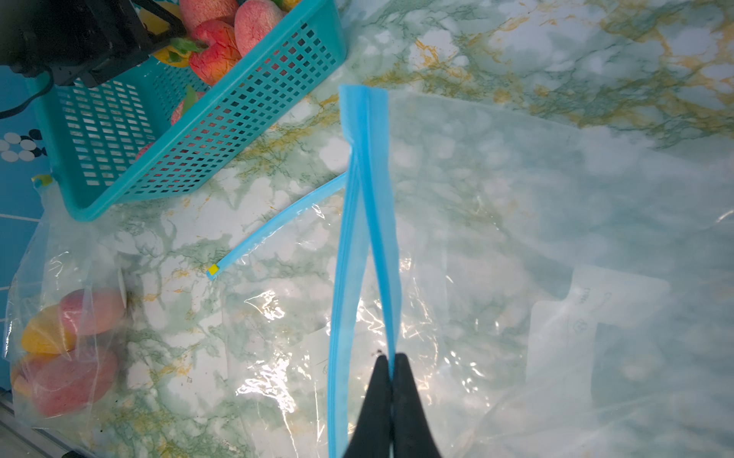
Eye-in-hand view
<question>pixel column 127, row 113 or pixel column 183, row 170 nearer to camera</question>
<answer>pixel column 183, row 170</answer>
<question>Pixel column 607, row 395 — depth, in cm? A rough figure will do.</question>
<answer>22</answer>
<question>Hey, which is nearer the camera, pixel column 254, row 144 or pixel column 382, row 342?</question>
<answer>pixel column 382, row 342</answer>
